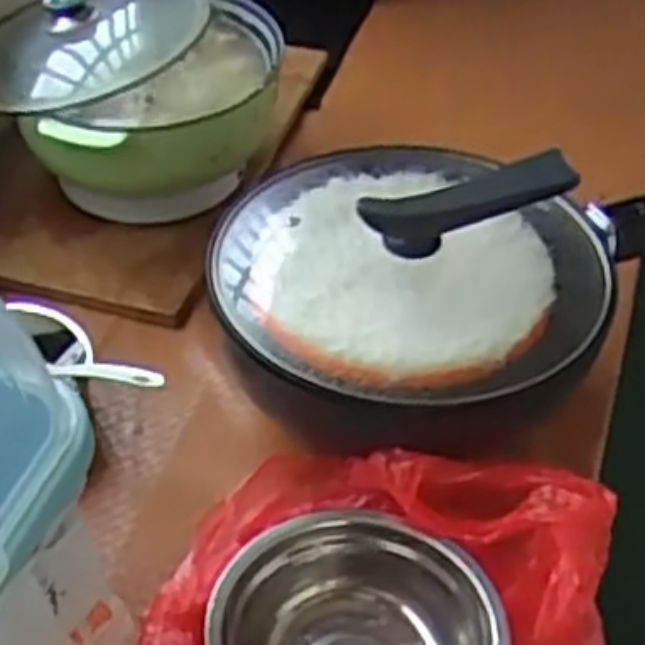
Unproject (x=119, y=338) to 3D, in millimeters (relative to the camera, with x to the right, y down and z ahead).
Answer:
(-171, 13, 907)

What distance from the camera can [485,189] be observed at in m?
0.744

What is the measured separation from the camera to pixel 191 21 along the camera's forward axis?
37.20 inches

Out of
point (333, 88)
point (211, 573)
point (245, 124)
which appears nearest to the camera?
point (211, 573)

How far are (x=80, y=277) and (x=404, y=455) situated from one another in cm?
36.1

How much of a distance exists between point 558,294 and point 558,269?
0.029m

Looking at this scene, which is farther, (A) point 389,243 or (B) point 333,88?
(B) point 333,88

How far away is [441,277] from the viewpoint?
76.9cm

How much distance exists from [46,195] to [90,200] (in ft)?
0.191

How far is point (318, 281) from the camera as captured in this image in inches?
29.86

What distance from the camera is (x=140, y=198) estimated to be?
0.940m

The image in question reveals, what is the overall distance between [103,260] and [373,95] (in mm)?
444

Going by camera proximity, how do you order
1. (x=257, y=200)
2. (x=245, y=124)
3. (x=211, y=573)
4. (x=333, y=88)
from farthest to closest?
(x=333, y=88) → (x=245, y=124) → (x=257, y=200) → (x=211, y=573)

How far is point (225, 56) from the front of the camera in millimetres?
978

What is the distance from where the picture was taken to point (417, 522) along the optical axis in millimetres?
694

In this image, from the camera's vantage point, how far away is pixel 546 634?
2.159ft

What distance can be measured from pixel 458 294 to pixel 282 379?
0.136 m

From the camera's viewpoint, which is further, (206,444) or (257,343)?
(206,444)

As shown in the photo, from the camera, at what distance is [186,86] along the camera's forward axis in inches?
36.87

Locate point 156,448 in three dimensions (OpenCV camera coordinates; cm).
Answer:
(-12.4, 9.4, 80.2)

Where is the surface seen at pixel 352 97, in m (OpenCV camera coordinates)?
(0.028, -0.240, 1.220)

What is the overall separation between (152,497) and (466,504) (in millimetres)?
229

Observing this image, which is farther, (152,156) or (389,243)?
(152,156)
